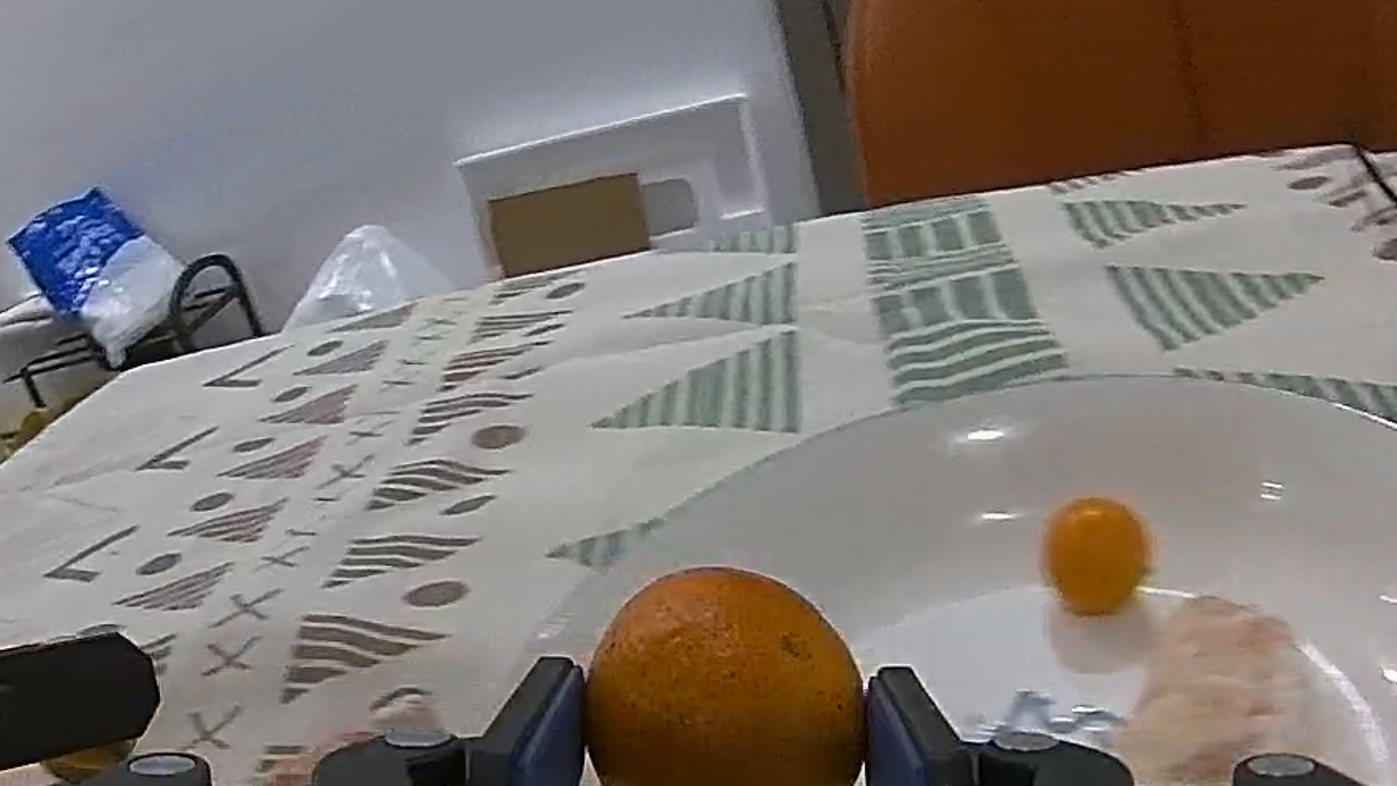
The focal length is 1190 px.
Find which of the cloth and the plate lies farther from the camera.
The cloth
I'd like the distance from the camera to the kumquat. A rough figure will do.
10 inches
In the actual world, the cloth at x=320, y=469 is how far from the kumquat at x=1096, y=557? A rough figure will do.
12 inches
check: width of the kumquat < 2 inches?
Yes
